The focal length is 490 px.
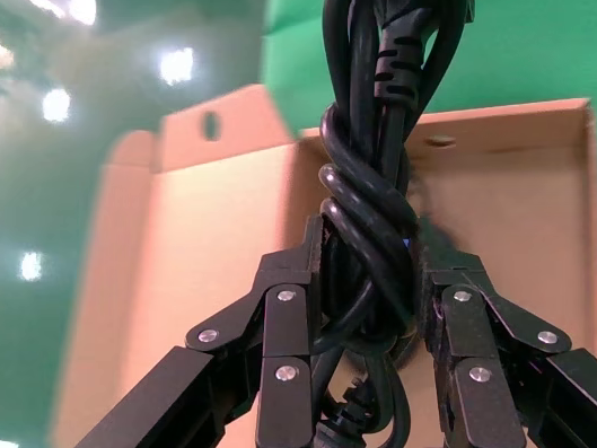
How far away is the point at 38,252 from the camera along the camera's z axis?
1.760 ft

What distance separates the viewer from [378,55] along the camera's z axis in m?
0.146

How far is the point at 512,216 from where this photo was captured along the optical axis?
29.0 cm

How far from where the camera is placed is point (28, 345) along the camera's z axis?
1.604 feet

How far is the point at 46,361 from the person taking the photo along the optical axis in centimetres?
47.2

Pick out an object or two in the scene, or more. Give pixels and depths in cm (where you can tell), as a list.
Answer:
- power cord (372, 146)
- box floor (515, 208): 29.0 cm

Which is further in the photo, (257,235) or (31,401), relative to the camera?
(31,401)

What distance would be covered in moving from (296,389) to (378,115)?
9.0 cm

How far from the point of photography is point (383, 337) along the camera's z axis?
153mm

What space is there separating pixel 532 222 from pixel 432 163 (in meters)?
0.076

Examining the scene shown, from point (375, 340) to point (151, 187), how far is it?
340mm

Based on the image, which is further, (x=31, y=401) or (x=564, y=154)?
(x=31, y=401)

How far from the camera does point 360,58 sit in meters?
0.143

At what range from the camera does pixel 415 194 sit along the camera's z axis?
1.066ft

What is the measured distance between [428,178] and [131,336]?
0.275 metres

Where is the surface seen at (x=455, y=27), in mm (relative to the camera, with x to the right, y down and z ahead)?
(46, -58, 141)

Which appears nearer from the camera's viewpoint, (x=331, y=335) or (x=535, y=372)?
(x=535, y=372)

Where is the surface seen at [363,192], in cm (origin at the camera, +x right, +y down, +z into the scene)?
(2.0, -0.9, 14.4)
